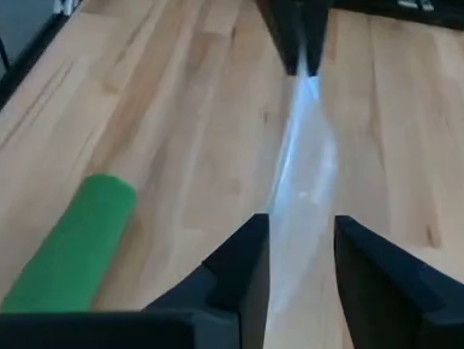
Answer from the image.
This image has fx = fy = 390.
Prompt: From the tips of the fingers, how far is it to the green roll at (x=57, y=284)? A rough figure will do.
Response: Around 19 centimetres, I'd say.

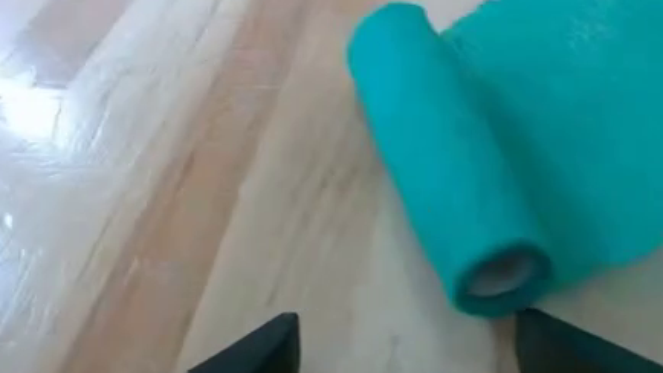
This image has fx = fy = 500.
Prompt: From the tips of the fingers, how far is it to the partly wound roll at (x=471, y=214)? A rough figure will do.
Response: Around 3 centimetres, I'd say.

